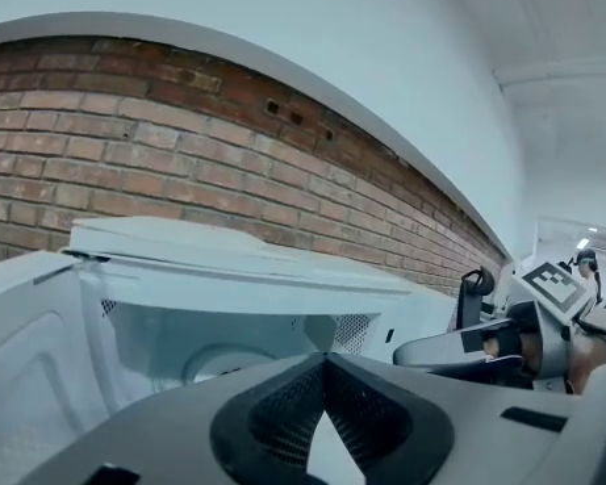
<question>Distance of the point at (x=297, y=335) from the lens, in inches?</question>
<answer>16.2 in</answer>
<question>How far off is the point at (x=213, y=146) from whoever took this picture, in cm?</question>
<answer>46.7 cm</answer>
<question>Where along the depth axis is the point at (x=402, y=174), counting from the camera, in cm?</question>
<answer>76.3 cm</answer>
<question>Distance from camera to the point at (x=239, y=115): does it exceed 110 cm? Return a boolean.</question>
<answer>false</answer>
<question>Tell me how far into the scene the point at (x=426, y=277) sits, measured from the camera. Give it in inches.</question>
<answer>38.2 in</answer>
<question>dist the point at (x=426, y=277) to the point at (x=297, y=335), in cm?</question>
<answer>89.4 cm</answer>
